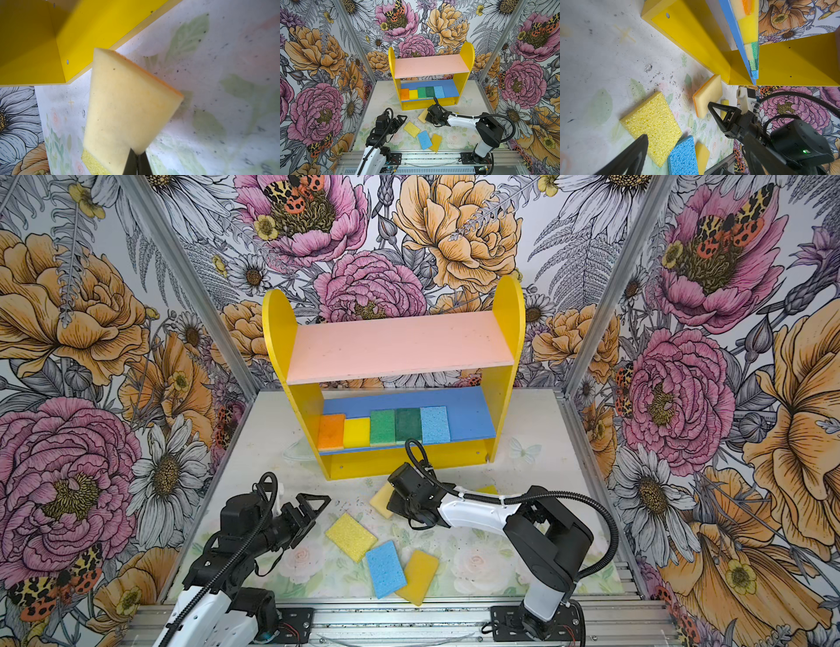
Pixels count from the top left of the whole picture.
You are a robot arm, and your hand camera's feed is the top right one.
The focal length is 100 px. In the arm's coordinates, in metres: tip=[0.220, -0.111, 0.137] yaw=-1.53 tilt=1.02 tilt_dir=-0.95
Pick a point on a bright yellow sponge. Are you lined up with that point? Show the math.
Bright yellow sponge: at (652, 125)
Spot straight below the gripper: (638, 118)
Gap right in the image ≈ 0.024 m
Gap up in the image ≈ -0.019 m
Image right, in the arm's axes = (cos(yaw), sin(yaw)) = (cos(-1.53), sin(-1.53)) = (0.041, -0.999)
Image up, in the arm's axes = (-sin(yaw), cos(yaw)) = (0.999, 0.041)
Move = gap right × image right + gap up × image up = 0.024 × (0.041, -0.999) + (-0.019) × (0.999, 0.041) = (-0.018, -0.025) m
Target = tip + move = (0.220, -0.111) + (-0.018, -0.025) = (0.202, -0.136) m
Length of the move = √((-0.018)² + (-0.025)²) = 0.031 m
Lined up (within 0.02 m)? 0.031 ≥ 0.02, so no
